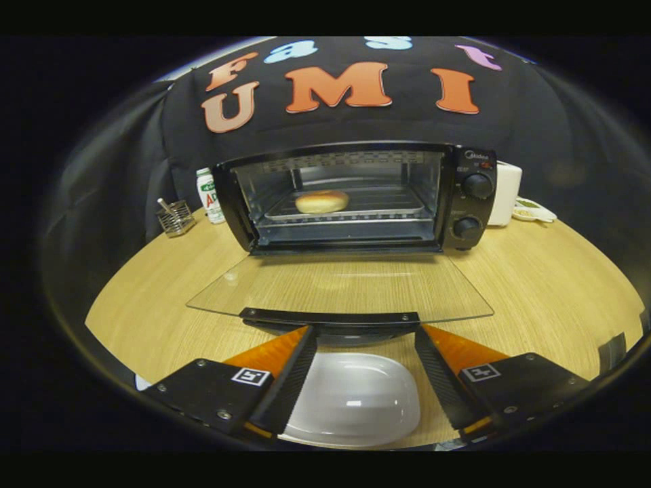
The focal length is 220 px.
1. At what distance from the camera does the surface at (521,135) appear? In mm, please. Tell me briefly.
I'd say 510mm.
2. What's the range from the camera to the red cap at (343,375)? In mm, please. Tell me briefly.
No red cap in view, so I can't say.
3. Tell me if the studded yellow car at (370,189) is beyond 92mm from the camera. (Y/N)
This photo doesn't show any studded yellow car.
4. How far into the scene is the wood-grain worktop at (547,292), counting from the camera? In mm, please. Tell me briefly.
I'd estimate 168mm.
